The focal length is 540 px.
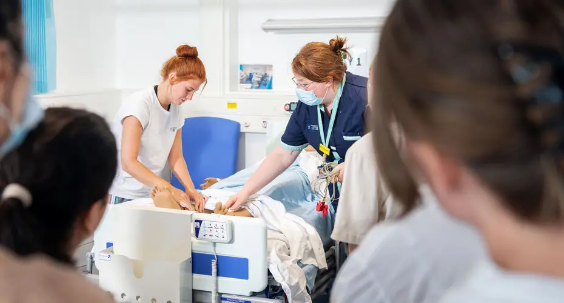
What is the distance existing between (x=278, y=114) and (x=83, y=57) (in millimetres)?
1787

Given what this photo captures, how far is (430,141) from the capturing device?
1.94 feet

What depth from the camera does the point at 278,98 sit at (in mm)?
4652

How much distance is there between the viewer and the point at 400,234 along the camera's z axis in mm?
895

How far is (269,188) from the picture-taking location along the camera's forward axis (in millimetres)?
3299

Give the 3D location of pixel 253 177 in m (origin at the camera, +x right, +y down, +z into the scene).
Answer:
(-0.16, 0.14, 2.98)

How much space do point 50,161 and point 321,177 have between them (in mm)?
1978

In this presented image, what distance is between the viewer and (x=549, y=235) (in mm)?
558

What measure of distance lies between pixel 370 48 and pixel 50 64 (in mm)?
2563

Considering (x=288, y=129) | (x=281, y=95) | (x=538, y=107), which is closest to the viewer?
(x=538, y=107)

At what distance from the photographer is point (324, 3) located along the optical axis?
4754mm

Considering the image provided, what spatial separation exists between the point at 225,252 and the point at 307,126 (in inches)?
37.7

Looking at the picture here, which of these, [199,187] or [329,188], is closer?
[329,188]

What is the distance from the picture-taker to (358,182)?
172cm

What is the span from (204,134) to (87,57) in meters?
1.24

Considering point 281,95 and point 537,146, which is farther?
point 281,95

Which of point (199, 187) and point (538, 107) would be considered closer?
point (538, 107)

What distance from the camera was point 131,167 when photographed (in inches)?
112

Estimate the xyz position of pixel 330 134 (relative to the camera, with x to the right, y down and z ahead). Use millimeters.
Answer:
(252, -87, 2805)

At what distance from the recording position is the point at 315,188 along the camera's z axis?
3297 mm

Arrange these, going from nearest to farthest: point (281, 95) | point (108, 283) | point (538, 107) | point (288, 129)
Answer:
1. point (538, 107)
2. point (108, 283)
3. point (288, 129)
4. point (281, 95)

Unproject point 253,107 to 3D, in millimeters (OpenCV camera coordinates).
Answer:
(-249, -388, 4730)

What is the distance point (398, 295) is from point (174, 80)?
95.7 inches
